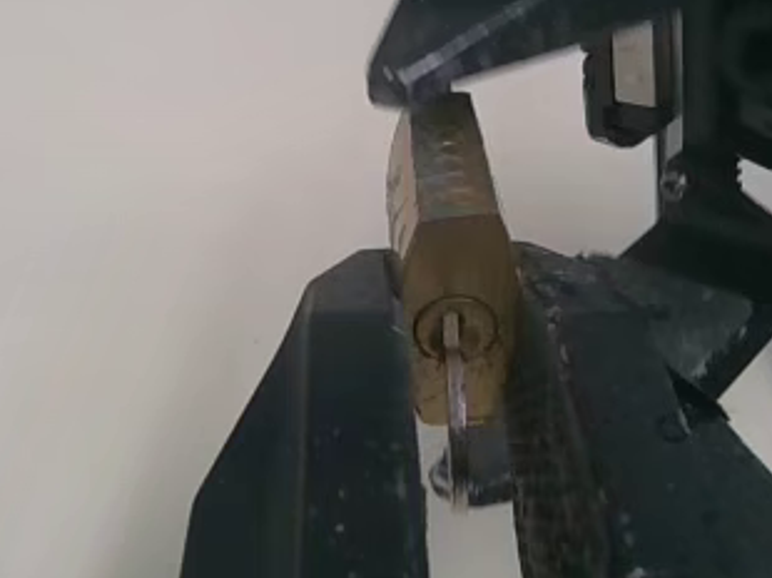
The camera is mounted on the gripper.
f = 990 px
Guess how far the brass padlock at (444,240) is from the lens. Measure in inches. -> 4 in.
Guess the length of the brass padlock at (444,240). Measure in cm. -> 3 cm.
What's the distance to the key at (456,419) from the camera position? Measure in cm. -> 9 cm.
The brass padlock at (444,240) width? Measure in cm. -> 1 cm.
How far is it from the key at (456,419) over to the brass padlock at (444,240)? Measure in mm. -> 17 mm.
